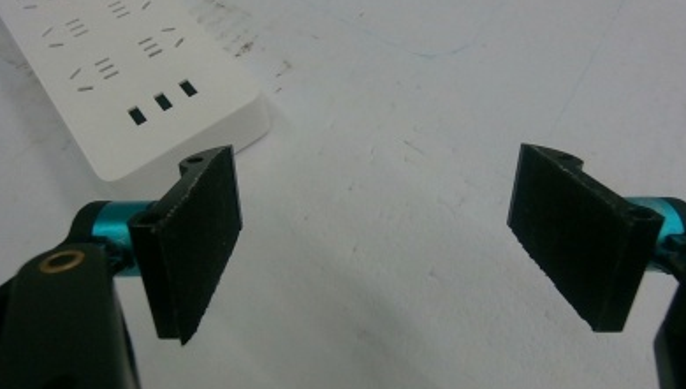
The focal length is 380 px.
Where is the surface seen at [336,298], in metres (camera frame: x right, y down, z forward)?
(-0.003, 0.047, 0.175)

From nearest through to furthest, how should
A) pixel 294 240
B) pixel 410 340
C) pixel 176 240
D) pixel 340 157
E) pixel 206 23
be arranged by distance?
pixel 176 240 → pixel 410 340 → pixel 294 240 → pixel 340 157 → pixel 206 23

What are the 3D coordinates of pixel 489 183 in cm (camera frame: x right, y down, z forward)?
(7.8, -0.6, 20.1)

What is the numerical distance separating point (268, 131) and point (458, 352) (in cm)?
14.9

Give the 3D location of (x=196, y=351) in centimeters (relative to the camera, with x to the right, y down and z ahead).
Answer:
(-6.3, 6.8, 16.5)

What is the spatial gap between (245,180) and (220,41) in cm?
11.1

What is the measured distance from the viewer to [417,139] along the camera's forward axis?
0.704 feet

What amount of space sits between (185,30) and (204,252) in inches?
6.75

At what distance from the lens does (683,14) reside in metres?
0.258

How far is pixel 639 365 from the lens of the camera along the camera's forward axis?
0.161 metres

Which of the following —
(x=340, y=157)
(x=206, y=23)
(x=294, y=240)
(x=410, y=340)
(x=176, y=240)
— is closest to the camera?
(x=176, y=240)

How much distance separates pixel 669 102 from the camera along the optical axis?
0.224 meters

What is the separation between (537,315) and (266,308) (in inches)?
4.79

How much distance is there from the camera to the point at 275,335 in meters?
0.168

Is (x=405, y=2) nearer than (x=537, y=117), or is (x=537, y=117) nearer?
(x=537, y=117)

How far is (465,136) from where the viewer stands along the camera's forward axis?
0.215 m

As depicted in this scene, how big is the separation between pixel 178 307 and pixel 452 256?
137mm

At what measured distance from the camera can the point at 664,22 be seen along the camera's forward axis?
0.255 meters

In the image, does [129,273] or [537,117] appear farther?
[537,117]

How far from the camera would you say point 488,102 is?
0.226m

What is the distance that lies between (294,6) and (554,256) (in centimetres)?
24.6

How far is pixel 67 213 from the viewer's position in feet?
0.633

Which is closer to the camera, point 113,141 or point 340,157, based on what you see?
point 113,141
